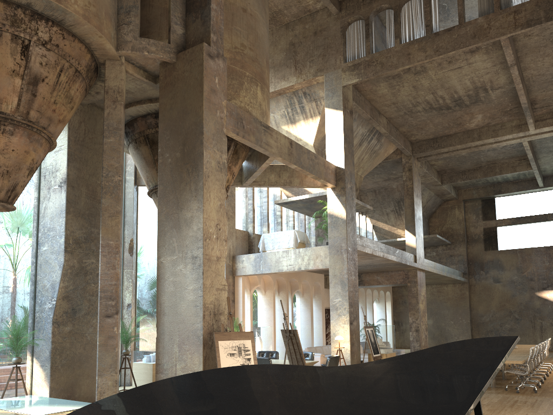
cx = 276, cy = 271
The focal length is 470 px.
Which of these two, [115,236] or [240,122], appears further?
[240,122]

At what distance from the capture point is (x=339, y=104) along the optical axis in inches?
568

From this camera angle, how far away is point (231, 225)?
16.8 meters

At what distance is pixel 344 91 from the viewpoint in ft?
47.6

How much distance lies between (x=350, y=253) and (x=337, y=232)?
0.74 m

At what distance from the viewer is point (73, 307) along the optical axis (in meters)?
9.89

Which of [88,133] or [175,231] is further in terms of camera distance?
[88,133]

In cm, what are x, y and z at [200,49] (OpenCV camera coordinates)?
(-131, -383, 818)

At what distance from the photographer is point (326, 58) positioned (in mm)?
14799

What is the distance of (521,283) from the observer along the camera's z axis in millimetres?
26319

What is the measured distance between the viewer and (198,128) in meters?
8.06

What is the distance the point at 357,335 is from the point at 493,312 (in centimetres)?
1634

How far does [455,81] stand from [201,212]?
1154 cm

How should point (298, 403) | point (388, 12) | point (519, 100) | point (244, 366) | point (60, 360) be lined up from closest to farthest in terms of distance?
1. point (298, 403)
2. point (244, 366)
3. point (60, 360)
4. point (388, 12)
5. point (519, 100)

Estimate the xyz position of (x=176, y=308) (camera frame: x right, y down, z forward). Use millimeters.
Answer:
(-1676, 615, 7983)

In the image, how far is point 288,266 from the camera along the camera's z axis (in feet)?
50.6

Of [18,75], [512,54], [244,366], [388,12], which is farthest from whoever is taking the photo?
[388,12]

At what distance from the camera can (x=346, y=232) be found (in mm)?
13936

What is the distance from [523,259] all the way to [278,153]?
20258 millimetres

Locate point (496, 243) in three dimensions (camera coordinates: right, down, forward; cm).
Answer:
(1258, -162, 2720)

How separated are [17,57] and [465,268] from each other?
25583mm

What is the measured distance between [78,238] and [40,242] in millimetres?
932

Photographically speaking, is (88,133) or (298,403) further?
(88,133)
